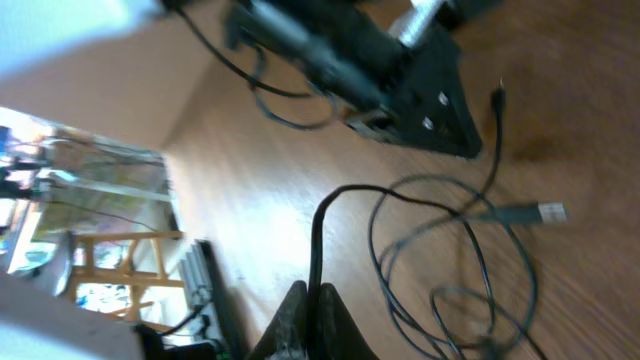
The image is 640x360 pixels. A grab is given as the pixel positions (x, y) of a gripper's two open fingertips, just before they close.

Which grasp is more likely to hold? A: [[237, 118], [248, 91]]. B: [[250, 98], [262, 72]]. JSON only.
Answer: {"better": "B", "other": "misses"}

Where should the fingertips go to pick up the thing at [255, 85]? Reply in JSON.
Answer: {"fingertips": [[248, 93], [268, 76]]}

